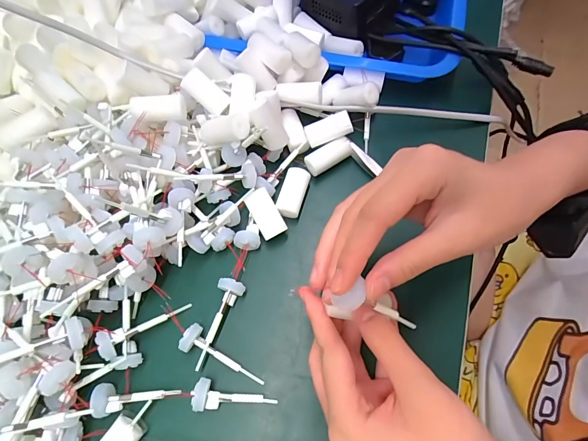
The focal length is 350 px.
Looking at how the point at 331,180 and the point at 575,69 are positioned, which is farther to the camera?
the point at 575,69

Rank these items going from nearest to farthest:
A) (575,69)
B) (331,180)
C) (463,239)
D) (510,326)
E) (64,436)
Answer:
(463,239) → (64,436) → (331,180) → (510,326) → (575,69)

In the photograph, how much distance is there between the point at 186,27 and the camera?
337mm

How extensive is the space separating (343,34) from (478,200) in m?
0.26

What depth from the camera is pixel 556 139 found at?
0.814 feet

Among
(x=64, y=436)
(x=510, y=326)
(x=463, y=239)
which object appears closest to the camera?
(x=463, y=239)

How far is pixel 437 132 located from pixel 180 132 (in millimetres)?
237

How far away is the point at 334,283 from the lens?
0.18 metres

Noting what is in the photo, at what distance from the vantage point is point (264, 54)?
12.49 inches

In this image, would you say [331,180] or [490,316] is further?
[490,316]

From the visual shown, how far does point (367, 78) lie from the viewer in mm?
339

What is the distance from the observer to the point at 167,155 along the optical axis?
0.945 ft

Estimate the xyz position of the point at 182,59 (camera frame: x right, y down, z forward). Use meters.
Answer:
(-0.101, -0.147, 0.323)

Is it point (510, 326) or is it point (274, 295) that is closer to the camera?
point (274, 295)

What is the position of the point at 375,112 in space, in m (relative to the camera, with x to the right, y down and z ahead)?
(0.075, -0.100, 0.329)

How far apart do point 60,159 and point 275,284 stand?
0.632 ft

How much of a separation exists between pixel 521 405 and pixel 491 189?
26.2 cm

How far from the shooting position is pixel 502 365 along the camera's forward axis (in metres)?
0.36

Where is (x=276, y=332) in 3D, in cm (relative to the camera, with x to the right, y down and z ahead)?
(-1.3, 8.5, 26.9)

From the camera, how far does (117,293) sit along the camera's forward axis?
0.27 m

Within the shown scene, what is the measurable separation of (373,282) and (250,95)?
193 millimetres

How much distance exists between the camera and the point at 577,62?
1.57m

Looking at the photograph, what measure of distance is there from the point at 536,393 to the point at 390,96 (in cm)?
30.9
